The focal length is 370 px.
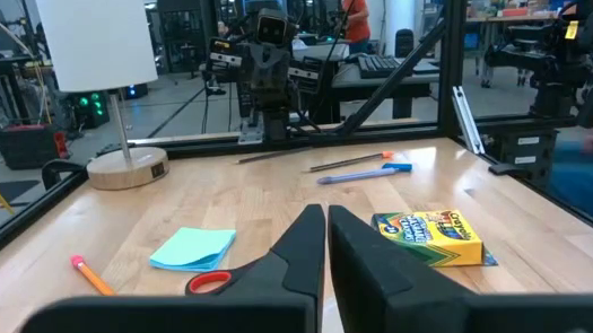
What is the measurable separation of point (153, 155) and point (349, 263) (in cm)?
67.0

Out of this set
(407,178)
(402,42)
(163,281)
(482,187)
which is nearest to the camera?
(163,281)

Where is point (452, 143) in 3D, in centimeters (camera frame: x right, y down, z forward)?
(31.0, -4.5, 72.8)

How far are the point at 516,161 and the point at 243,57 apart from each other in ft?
2.052

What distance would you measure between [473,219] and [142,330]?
1.591 ft

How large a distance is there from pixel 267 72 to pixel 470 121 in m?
0.415

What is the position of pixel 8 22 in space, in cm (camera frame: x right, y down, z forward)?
(-320.1, -160.7, 395.3)

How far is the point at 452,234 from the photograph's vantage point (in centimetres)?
38.3

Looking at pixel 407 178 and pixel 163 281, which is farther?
pixel 407 178

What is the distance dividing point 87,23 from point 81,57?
0.051m

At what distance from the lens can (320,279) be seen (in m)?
0.068

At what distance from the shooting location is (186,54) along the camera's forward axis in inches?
178.73

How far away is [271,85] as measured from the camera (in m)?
0.555

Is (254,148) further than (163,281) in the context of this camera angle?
Yes

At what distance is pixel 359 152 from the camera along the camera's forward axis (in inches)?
28.09

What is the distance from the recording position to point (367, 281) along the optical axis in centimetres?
6.9

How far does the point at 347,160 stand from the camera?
66.0cm

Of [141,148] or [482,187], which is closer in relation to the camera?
[482,187]

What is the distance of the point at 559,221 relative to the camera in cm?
43.9

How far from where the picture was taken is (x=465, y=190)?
0.536 meters

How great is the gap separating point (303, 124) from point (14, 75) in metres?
4.141

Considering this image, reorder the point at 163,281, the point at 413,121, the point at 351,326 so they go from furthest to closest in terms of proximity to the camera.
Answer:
the point at 413,121 > the point at 163,281 > the point at 351,326

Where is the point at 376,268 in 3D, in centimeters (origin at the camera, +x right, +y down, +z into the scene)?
(1.5, 1.9, 6.8)
